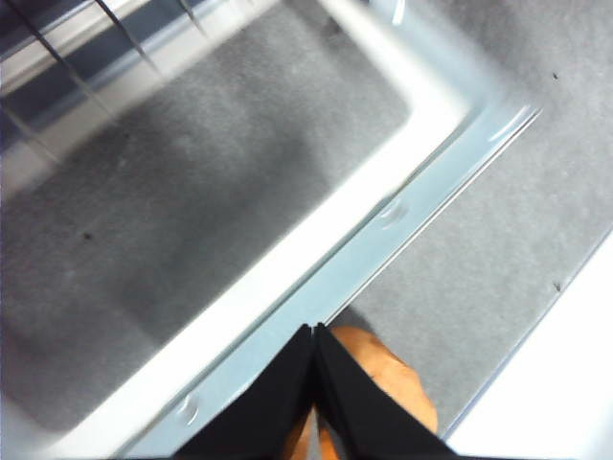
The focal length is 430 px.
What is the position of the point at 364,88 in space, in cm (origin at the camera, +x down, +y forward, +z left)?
(-9.3, 28.6, -3.3)

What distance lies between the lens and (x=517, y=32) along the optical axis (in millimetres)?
327

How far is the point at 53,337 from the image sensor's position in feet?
0.752

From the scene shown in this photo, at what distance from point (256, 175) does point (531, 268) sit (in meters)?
0.221

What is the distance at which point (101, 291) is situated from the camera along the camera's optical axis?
0.237 metres

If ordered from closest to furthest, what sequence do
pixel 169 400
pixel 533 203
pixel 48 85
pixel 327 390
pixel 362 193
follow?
pixel 327 390 < pixel 48 85 < pixel 169 400 < pixel 362 193 < pixel 533 203

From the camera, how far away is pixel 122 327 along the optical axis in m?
0.240

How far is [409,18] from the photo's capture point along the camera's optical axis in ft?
0.976

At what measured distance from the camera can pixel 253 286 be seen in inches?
10.34

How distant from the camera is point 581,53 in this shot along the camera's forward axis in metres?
0.348

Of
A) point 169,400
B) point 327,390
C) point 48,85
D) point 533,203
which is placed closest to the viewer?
point 327,390

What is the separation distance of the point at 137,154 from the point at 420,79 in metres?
0.190

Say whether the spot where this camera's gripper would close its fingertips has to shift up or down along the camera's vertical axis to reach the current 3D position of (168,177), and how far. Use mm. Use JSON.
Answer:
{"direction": "up", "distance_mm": 60}

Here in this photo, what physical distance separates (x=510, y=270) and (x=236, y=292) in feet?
0.671

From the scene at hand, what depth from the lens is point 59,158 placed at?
0.230m

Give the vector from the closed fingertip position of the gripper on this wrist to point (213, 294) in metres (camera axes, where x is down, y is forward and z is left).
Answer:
(0.008, 0.132, 0.060)

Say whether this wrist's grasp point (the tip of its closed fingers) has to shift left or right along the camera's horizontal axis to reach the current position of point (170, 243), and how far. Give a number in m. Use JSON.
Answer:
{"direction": "left", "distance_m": 0.082}

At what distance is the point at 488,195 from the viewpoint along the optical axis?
32.0 cm

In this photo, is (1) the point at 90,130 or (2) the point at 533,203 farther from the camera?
(2) the point at 533,203

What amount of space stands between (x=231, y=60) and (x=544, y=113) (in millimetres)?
239

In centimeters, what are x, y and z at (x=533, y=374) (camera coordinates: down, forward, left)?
(10.9, 33.3, -16.7)

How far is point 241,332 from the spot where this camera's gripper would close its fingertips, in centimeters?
14.7

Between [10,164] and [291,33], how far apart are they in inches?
6.83

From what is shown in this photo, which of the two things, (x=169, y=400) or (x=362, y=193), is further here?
(x=362, y=193)

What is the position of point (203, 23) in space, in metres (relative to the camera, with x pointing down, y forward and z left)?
(-0.120, 0.253, 0.064)

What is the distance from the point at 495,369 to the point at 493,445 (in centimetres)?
5.5
